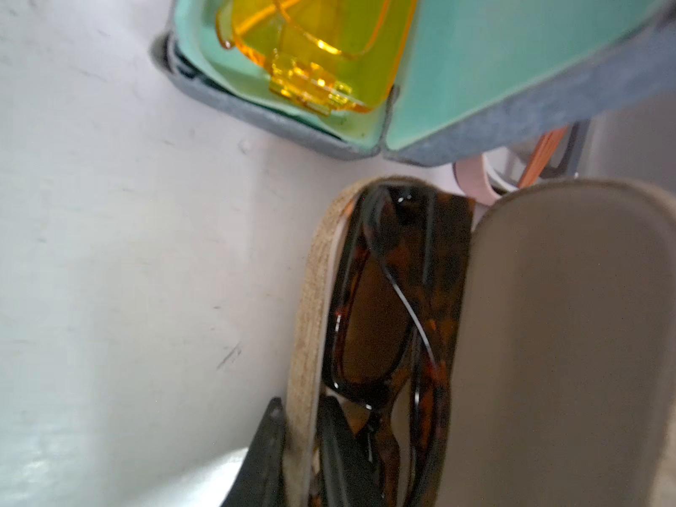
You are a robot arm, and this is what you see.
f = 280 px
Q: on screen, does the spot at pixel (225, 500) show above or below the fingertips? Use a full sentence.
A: The spot at pixel (225, 500) appears below the fingertips in the image.
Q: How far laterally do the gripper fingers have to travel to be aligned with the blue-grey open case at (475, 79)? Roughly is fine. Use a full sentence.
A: To line the gripper up with the blue-grey open case at (475, 79), it needs to move 3 centimeters to the right.
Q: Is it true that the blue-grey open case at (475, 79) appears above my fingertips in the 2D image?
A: Yes.
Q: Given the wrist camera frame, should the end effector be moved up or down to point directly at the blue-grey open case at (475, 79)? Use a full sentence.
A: In the wrist camera frame, the gripper points at the blue-grey open case at (475, 79) by going up.
